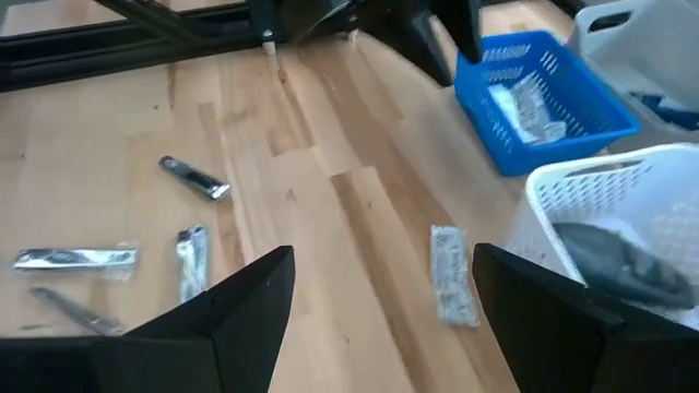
range to the spot at pixel <672, 261>: 275 millimetres.
the spot at pixel <526, 42>/the spot at pixel <648, 362> farther from lens: The spot at pixel <526, 42>.
the spot at pixel <191, 96> vs the spot at pixel <649, 318> closest: The spot at pixel <649, 318>.
the spot at pixel <46, 27> z-depth: 434 millimetres.
